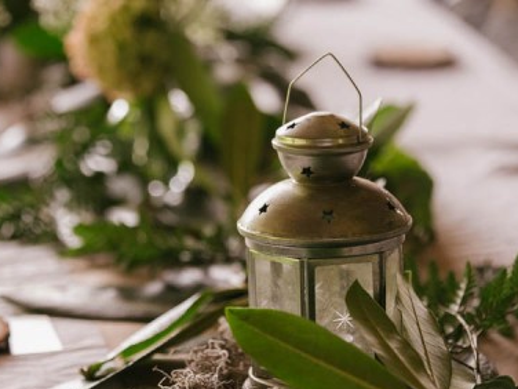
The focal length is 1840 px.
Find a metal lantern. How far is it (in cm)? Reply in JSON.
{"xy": [324, 225], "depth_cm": 110.5}
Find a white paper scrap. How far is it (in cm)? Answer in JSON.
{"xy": [33, 334], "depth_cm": 133.0}
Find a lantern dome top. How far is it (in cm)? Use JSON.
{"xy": [324, 215], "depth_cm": 110.9}
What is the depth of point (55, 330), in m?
1.339
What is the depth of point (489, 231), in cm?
155.8
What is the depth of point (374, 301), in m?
1.097
